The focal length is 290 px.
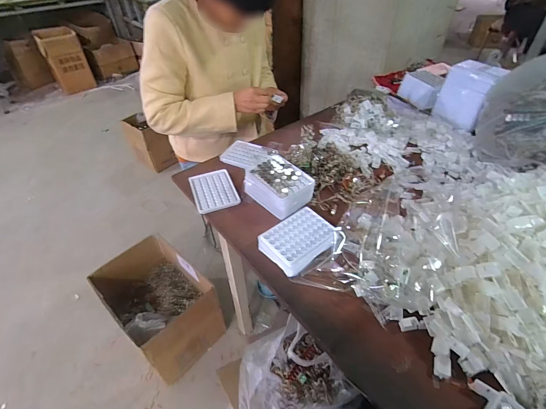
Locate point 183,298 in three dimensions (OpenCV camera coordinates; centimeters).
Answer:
(-33.6, 35.2, 110.0)

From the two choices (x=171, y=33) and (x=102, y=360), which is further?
(x=102, y=360)

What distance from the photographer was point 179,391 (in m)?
1.026

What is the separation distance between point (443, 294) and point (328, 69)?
114.1 centimetres

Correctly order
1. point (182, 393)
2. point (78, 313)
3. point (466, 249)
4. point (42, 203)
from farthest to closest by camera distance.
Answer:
point (42, 203)
point (78, 313)
point (182, 393)
point (466, 249)

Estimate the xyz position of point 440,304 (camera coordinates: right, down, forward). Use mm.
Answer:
(252, 150, 444)

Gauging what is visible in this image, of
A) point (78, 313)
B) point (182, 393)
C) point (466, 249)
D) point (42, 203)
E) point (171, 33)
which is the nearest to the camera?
point (466, 249)

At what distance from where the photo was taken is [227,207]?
663mm

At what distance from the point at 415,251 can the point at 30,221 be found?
2.097m

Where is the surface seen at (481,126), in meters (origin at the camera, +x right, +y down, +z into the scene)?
(0.513, -0.192, 0.729)

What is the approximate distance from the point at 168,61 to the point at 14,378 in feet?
4.051

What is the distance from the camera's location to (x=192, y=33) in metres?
0.805

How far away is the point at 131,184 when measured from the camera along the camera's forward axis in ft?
5.566

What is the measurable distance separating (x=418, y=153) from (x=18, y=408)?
150.2 centimetres

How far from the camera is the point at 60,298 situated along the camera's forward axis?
4.422 ft

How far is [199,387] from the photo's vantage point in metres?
1.021

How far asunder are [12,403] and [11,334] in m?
0.283

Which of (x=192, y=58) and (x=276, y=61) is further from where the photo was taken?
(x=276, y=61)

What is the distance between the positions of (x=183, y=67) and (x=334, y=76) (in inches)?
28.67

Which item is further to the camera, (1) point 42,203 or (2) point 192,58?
(1) point 42,203

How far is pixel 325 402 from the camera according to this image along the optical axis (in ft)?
2.329

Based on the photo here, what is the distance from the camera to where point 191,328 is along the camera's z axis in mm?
993

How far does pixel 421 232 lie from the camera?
0.544m
